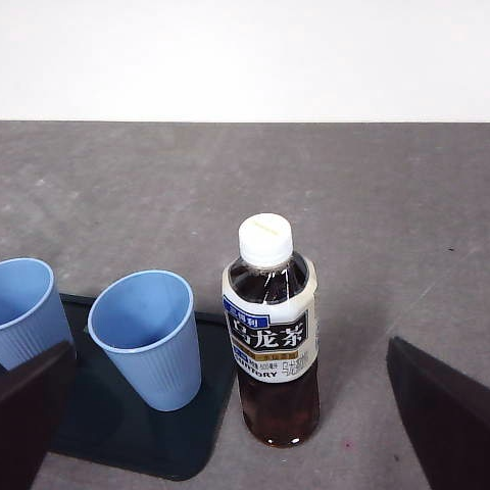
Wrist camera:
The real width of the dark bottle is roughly 6 centimetres.
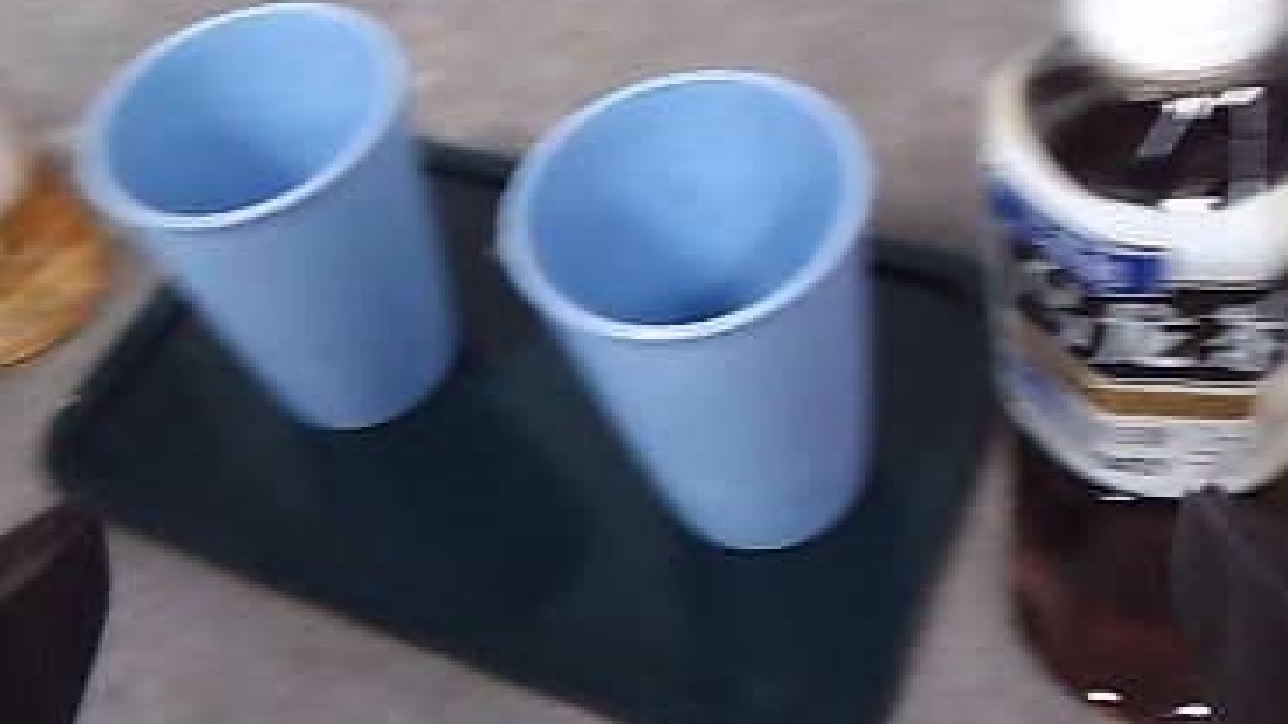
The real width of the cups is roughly 7 centimetres.
